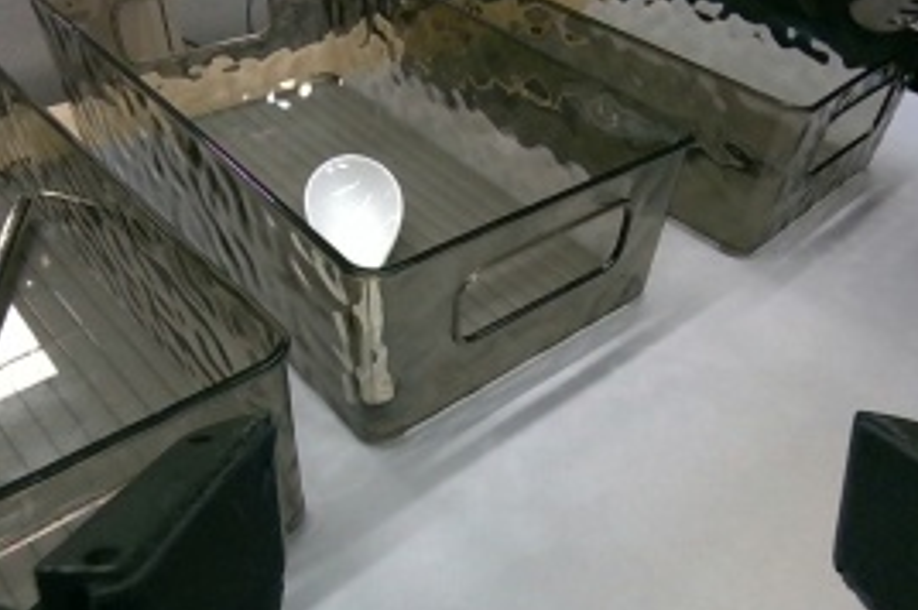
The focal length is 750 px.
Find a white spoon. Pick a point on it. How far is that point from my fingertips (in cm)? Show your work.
Where the fingertips would meet: pixel (566, 451), depth ≈ 11.4 cm
White spoon: pixel (354, 193), depth ≈ 32.8 cm
Forward = object depth - fingertip depth = 32.8 - 11.4 = 21.4 cm
Right of the fingertips ≈ -7.5 cm
Down from the fingertips ≈ -9.9 cm
Total distance = √(forward² + right² + down²) = √(21.4² + (-7.5)² + (-9.9)²) = 24.7 cm
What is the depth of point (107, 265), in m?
0.279
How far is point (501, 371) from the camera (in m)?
0.285
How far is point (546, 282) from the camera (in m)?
0.327
